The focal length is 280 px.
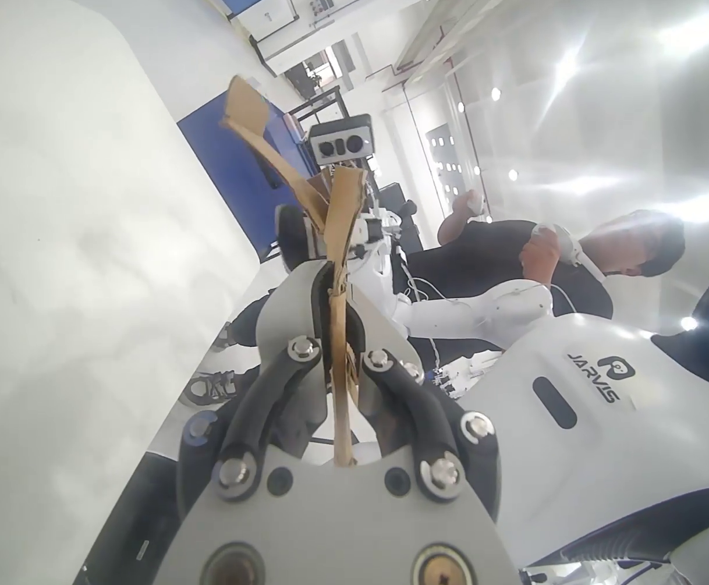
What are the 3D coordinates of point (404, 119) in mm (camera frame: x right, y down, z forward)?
(1224, -4255, 6720)

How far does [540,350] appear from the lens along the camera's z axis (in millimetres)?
388

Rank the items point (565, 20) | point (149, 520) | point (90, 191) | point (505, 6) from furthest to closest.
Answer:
point (505, 6) → point (565, 20) → point (149, 520) → point (90, 191)

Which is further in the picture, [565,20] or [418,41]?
[418,41]

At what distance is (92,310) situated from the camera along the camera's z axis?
27.9cm

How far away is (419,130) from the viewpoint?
679.0cm

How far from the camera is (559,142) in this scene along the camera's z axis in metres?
4.860

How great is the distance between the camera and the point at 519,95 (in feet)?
17.037

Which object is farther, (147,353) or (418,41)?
(418,41)

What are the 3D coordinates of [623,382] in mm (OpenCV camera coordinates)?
(296, 99, 299)

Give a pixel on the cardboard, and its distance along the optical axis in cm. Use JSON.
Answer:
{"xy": [341, 215], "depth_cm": 12.5}

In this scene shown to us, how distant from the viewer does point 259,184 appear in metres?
0.755

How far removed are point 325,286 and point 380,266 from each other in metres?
0.348

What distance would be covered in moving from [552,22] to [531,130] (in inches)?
67.49

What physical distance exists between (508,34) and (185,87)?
6034mm

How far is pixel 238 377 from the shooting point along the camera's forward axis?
1.230m

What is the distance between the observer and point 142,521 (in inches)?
21.82

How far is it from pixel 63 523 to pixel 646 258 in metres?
1.256
